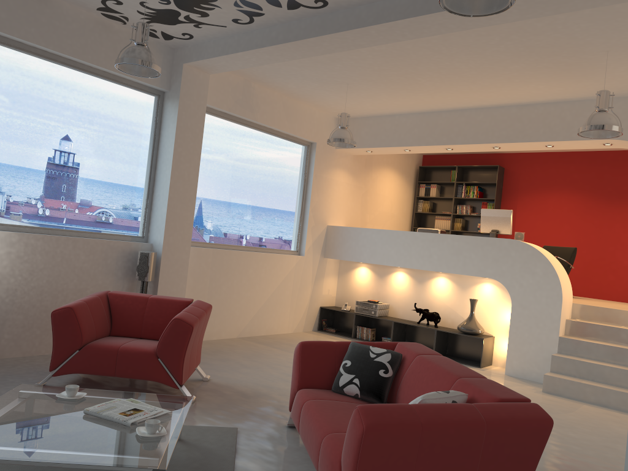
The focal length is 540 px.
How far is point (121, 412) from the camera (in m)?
3.111
